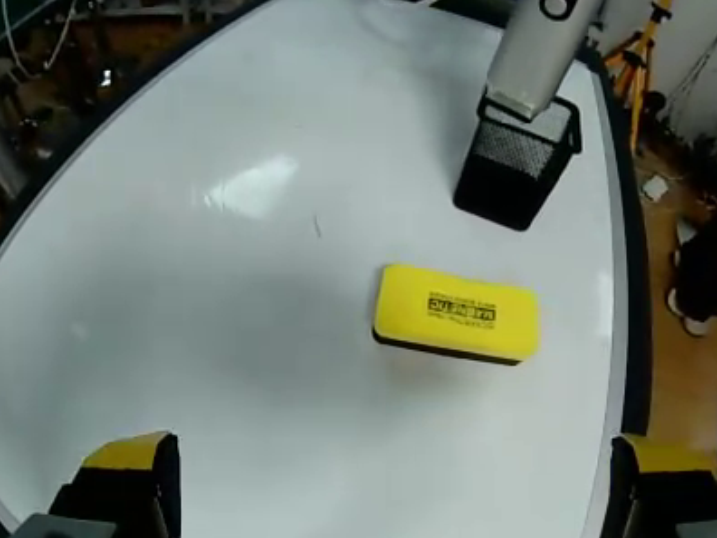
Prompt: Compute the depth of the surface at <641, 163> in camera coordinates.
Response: 1.653 metres

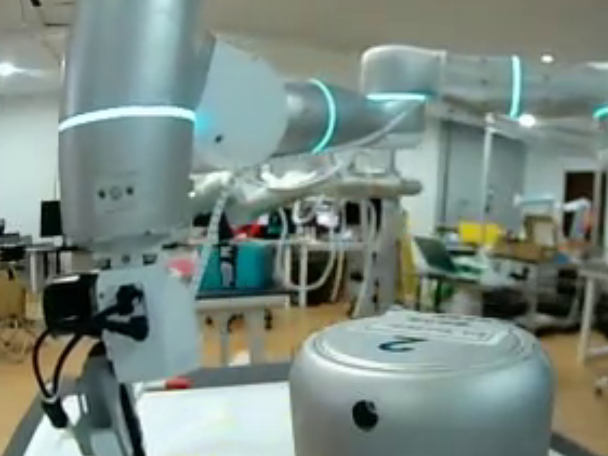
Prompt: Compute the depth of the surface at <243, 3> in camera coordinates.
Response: 3.308 metres

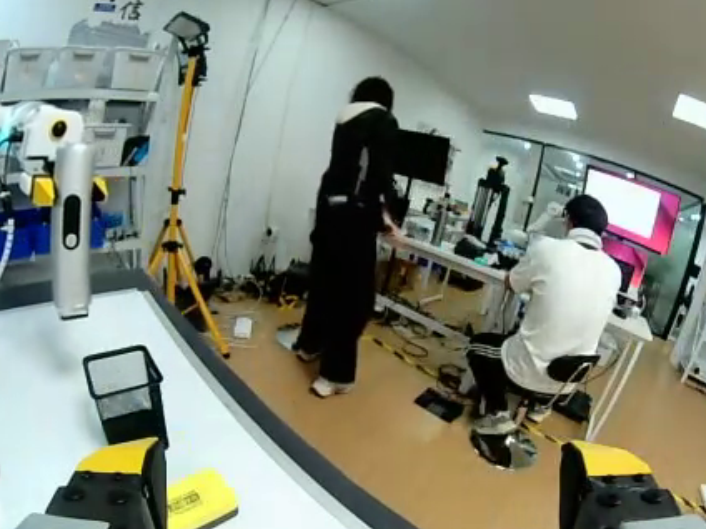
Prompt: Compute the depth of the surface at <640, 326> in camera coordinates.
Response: 1.316 metres

